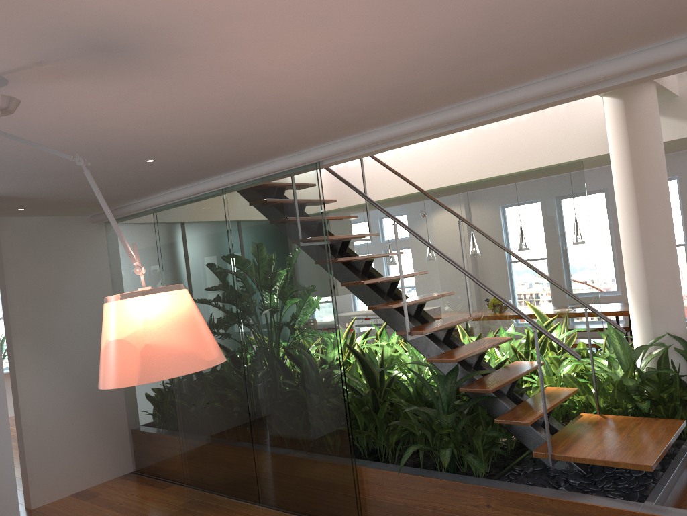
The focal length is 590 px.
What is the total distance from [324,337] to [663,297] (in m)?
2.21

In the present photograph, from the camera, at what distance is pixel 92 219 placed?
5297 mm

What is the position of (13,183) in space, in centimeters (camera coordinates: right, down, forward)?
(-195, -44, 350)

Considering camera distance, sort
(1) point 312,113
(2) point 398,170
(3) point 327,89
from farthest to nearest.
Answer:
(2) point 398,170 → (1) point 312,113 → (3) point 327,89

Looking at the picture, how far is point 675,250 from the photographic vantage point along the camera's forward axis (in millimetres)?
3899

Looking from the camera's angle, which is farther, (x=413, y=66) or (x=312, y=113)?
(x=312, y=113)

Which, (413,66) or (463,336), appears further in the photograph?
(463,336)

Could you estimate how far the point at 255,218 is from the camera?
4.06 meters

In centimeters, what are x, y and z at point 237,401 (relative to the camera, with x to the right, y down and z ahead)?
(-77, 104, 432)

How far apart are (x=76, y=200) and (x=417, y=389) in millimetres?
2838

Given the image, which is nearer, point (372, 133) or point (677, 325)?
point (372, 133)

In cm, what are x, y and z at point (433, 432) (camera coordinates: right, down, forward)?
(53, 103, 352)

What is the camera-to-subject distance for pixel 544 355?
466 centimetres

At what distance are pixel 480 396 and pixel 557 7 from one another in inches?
94.5

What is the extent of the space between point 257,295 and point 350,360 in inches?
69.1

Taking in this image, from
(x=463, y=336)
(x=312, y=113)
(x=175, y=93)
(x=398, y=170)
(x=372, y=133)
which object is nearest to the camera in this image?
(x=175, y=93)

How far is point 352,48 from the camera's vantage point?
6.50 feet

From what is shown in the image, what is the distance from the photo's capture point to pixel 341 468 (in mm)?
3713

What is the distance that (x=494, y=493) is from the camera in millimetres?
3116

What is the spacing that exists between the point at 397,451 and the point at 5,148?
2.78 metres

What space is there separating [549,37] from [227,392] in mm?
3299

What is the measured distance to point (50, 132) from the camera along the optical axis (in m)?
2.54

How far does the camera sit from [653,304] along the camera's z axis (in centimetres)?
388
